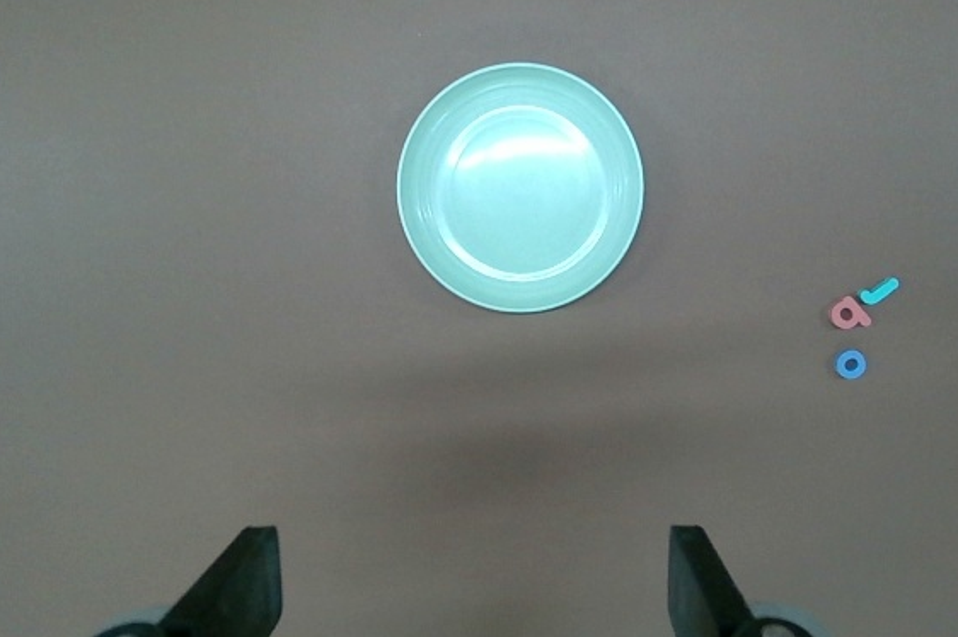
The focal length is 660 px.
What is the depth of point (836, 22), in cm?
52.8
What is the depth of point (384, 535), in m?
0.59
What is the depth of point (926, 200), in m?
0.54
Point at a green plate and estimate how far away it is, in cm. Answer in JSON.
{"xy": [519, 186], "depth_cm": 54.6}
